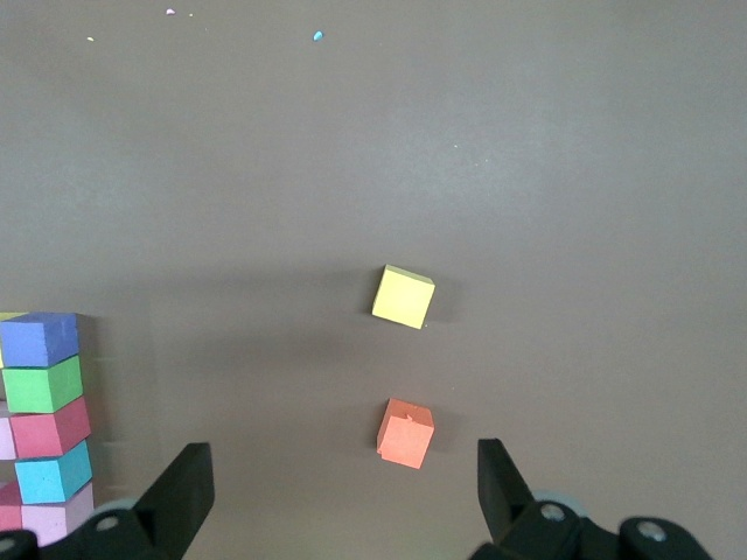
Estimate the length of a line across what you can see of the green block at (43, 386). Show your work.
True size ~ 5.7 cm
Edge pixels: (41, 369), (48, 412)
Size in the image = sqrt((48 - 41)**2 + (412 - 369)**2) = 44 px
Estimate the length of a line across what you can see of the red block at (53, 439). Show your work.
True size ~ 5.8 cm
Edge pixels: (47, 414), (58, 455)
Size in the image = sqrt((58 - 47)**2 + (455 - 414)**2) = 42 px
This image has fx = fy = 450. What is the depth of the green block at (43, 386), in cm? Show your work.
Distance from the camera = focal length * true size / size in the image = 450 * 5.7 / 44 = 58.3 cm
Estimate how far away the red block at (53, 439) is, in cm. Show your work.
Distance from the camera = focal length * true size / size in the image = 450 * 5.8 / 42 = 62.1 cm
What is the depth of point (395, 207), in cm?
59.1
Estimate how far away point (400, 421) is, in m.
0.578
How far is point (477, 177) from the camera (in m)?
0.583
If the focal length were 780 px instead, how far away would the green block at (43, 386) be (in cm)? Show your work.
Distance from the camera = focal length * true size / size in the image = 780 * 5.7 / 44 = 101.0 cm
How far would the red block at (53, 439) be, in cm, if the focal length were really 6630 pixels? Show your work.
Distance from the camera = focal length * true size / size in the image = 6630 * 5.8 / 42 = 915.6 cm
